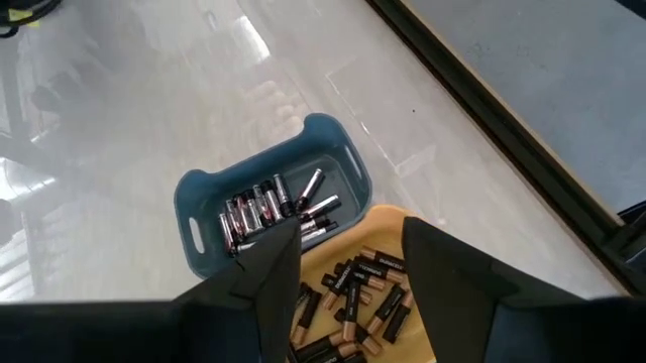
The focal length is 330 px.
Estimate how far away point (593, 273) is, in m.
0.251
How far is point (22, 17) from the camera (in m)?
0.450
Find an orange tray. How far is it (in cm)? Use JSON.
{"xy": [375, 233], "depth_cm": 28.0}
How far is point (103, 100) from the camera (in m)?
0.428
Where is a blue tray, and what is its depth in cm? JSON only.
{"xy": [321, 149], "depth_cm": 32.0}
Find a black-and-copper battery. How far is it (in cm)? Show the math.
Pixel: (317, 177)
Edge pixels: (297, 210), (322, 171)
Size in pixels = sqrt((322 - 297)^2 + (210 - 171)^2) = 46 px
True size ≈ 4.5 cm
Distance = focal length * true size / size in pixels = 330 * 4.5 / 46 = 32.3 cm
